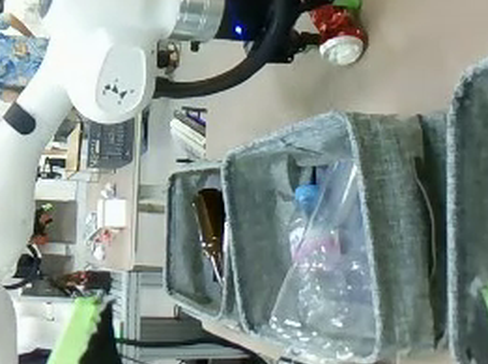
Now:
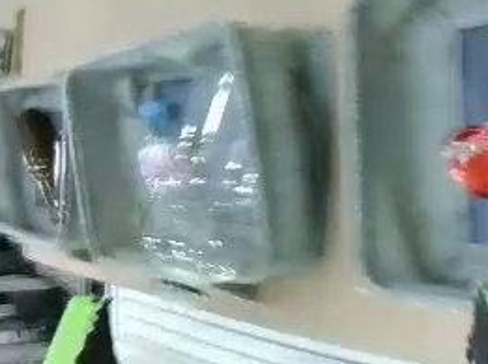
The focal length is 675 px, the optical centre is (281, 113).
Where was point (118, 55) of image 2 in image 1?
[265, 142]
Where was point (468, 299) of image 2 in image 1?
out of view
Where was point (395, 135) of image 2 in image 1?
out of view
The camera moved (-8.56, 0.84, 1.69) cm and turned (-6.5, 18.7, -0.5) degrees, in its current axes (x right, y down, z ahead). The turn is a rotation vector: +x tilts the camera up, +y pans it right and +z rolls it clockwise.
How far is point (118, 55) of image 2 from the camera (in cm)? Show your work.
Same point in image 1: (265, 142)
Lens distortion: small
With the camera's turn undone = (265, 142) rotated by (6.5, -18.7, 0.5) degrees = (34, 63)
Parallax in x = 34 − 118 = -84 px
Pixels from centre = 34 − 281 = -247 px
Depth = (focal length × move right − pixels from centre × move ahead) / parallax = (675 × (-8.56) − (-247) × 1.69) / (-84) = (-5778 − (-417.43)) / (-84) = -5360.57 / (-84) = 63.8 cm
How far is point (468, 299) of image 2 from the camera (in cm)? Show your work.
Same point in image 1: out of view, so can't triangulate
Depth ≈ 40.4 cm
